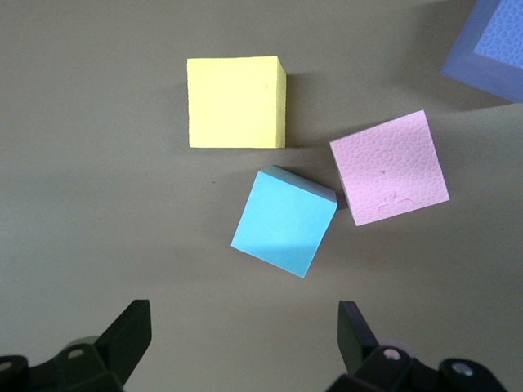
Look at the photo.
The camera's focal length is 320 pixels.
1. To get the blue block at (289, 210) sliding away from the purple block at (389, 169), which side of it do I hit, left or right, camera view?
Right
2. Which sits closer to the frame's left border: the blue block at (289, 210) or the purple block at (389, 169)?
The blue block
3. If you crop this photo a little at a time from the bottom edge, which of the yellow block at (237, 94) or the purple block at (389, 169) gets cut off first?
The purple block
